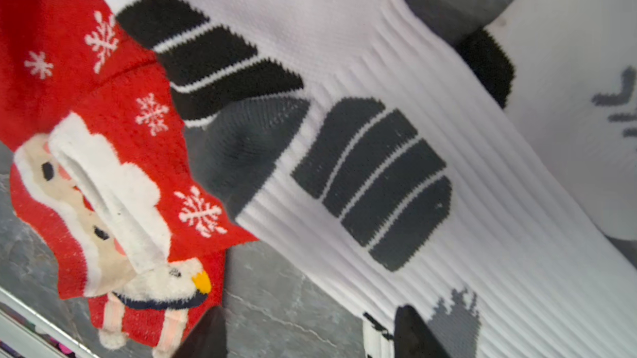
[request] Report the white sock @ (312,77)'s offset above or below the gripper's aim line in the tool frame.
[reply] For the arm to point straight at the white sock @ (312,77), its up/down shift in the end effector's frame is 5 centimetres up.
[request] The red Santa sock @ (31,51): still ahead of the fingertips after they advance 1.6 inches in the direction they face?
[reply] yes
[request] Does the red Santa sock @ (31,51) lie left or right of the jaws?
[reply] The red Santa sock @ (31,51)? left.
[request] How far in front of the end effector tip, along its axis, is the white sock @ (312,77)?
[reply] Around 5 centimetres to go.
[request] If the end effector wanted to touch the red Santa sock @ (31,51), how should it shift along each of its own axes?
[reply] The gripper should go 12 centimetres left, 5 centimetres up and 9 centimetres forward.
